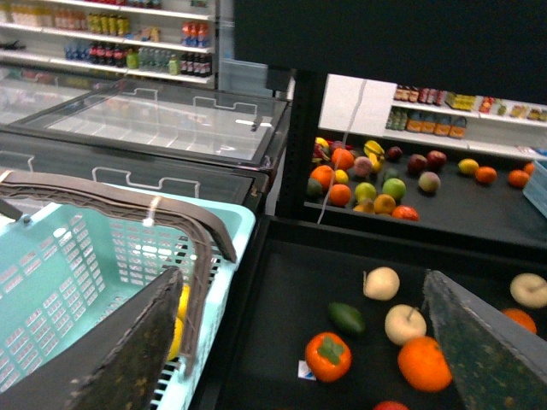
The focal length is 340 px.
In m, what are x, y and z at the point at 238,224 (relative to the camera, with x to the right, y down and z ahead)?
(-0.050, 0.022, 0.489)

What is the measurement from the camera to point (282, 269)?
36.04 inches

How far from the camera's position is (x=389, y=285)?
822mm

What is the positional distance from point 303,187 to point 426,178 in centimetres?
66.8

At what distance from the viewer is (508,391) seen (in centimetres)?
7.0

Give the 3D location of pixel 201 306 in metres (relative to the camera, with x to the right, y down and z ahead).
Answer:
(-0.059, 0.080, 0.280)

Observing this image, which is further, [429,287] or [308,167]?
[308,167]

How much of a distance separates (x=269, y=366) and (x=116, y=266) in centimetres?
35.0

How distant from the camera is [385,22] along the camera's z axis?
0.339 m

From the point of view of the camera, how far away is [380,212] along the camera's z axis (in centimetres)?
116.4

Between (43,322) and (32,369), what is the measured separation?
2.37 inches

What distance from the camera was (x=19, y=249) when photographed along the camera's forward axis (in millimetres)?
417

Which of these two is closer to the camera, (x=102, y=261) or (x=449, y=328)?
(x=449, y=328)

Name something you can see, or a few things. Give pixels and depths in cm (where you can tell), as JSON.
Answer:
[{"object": "teal basket", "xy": [51, 257], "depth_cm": 46.6}, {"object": "lemon", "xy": [181, 317]}]

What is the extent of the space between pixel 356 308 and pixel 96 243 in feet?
1.938

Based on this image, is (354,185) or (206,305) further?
(354,185)

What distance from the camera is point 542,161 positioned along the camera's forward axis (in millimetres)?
1395

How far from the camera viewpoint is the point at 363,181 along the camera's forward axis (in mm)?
1418
